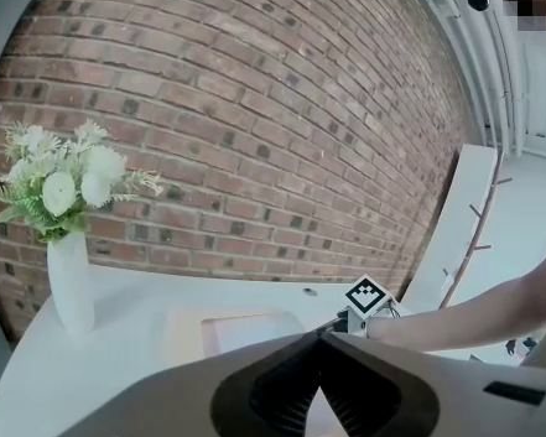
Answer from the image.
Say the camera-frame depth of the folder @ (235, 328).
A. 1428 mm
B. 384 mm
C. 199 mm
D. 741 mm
B
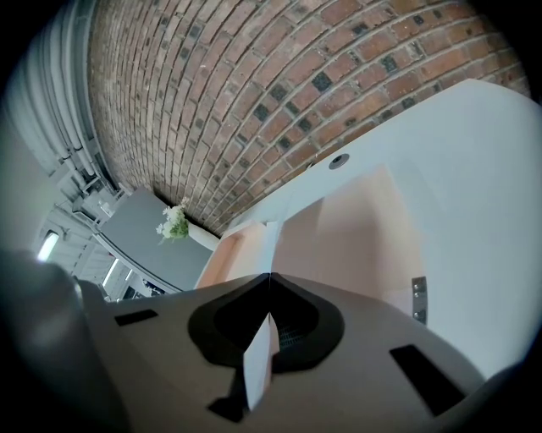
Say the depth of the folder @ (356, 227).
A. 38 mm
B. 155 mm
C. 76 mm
B
